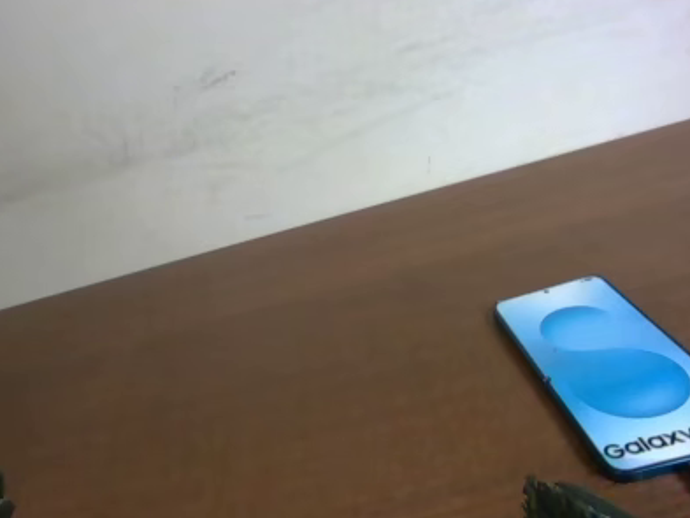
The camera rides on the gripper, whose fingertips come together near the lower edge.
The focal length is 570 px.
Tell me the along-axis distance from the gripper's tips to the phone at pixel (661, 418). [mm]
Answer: 155 mm.
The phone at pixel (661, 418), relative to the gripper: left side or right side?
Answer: Right.
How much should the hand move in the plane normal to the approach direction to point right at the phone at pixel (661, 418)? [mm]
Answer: Right by 188 mm, then down by 100 mm.
